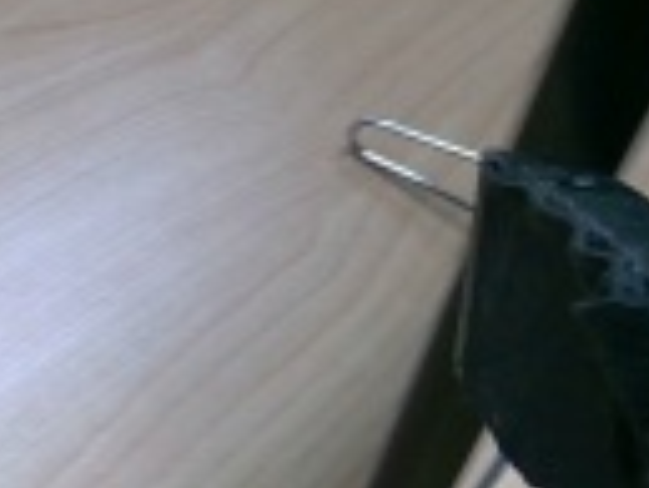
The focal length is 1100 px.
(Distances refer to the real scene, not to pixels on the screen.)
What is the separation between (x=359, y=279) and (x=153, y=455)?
0.082 meters

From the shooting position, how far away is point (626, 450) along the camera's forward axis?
8.7cm

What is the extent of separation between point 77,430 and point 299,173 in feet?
0.344

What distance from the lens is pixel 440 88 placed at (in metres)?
0.358

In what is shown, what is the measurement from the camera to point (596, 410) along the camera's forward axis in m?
0.091

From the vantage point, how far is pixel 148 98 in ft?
0.993

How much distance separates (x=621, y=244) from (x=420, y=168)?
24.5 centimetres

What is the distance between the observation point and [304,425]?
272 mm

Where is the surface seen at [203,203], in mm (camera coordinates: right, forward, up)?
(-33, 293, 11)

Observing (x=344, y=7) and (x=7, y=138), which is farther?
(x=344, y=7)

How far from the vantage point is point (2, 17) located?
0.294 metres

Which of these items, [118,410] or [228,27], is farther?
[228,27]

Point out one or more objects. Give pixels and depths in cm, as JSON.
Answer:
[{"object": "dark-edged panda board", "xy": [611, 62], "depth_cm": 12.6}]

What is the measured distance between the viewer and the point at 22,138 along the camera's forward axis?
0.908 feet

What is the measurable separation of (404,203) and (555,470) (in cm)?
23.1

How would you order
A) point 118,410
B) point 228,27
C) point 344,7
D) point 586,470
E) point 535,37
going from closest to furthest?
point 586,470 < point 118,410 < point 228,27 < point 344,7 < point 535,37

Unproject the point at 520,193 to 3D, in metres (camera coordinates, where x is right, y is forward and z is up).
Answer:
(0.016, 0.103, 0.005)

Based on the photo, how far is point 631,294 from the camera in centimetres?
8.7
